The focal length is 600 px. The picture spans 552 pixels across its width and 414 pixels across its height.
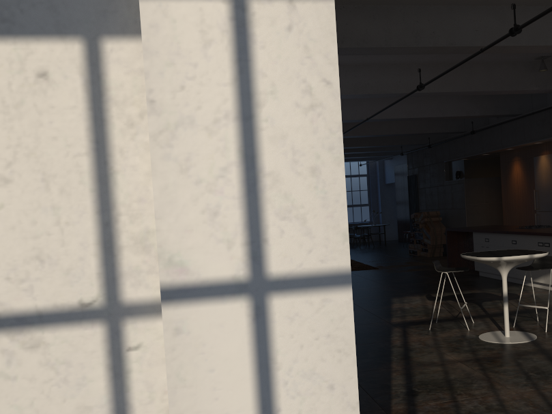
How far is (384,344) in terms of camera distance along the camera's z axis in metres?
6.68

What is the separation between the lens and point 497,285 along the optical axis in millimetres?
10526

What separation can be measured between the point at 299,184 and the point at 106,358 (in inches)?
22.8

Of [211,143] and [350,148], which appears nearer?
[211,143]

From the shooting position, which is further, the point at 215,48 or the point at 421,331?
the point at 421,331

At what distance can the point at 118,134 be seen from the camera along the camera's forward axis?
1376mm

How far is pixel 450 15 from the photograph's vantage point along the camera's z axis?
7.43 metres

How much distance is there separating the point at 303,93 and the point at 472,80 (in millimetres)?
10034

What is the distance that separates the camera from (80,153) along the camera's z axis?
1365mm

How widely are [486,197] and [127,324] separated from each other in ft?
52.4

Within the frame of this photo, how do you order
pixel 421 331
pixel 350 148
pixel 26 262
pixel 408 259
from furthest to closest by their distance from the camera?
pixel 350 148 > pixel 408 259 > pixel 421 331 > pixel 26 262

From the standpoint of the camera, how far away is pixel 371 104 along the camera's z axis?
43.5 feet

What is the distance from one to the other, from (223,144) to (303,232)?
0.82 ft

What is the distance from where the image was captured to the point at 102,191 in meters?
1.37

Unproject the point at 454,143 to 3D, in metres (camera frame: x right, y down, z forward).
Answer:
(4.96, -1.76, 16.56)

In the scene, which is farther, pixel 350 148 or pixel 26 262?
pixel 350 148

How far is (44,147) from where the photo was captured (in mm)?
1355

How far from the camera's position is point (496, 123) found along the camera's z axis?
558 inches

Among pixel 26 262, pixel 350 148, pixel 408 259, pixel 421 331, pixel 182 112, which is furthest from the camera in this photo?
pixel 350 148

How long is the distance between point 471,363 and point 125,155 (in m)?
5.01

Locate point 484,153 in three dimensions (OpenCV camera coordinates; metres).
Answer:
(5.20, -1.35, 14.86)

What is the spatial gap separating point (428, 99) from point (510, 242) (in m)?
4.21

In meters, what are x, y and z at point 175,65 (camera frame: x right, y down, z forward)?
(-0.20, -0.29, 1.26)
